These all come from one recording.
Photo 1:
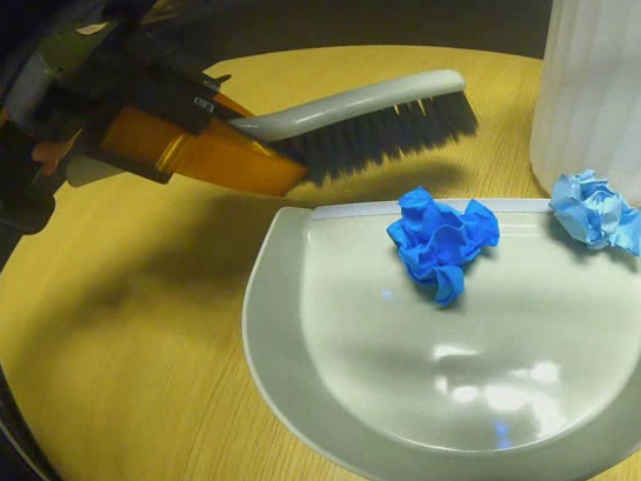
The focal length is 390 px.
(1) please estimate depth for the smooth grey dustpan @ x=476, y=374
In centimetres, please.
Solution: 13.6 centimetres
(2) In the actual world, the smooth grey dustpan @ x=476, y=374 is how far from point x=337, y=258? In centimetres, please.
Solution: 9.2 centimetres
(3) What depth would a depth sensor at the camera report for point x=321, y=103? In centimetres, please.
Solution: 18.4 centimetres
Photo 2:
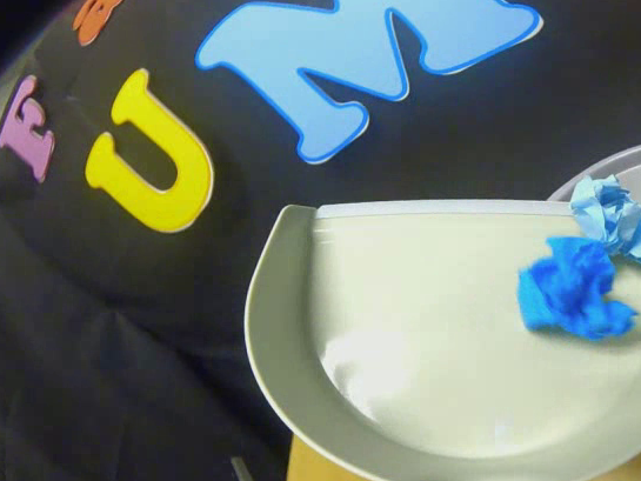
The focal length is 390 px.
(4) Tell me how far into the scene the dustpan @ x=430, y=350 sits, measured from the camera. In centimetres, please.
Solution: 14.4 centimetres
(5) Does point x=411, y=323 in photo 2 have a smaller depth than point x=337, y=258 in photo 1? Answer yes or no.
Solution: Yes
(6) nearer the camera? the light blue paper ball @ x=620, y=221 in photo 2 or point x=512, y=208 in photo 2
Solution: The light blue paper ball @ x=620, y=221 in photo 2
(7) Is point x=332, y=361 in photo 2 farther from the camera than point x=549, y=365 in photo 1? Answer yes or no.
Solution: Yes
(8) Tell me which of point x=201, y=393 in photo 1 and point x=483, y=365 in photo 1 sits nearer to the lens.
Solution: Point x=483, y=365 in photo 1
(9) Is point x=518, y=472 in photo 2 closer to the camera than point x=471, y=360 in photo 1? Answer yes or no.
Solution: Yes
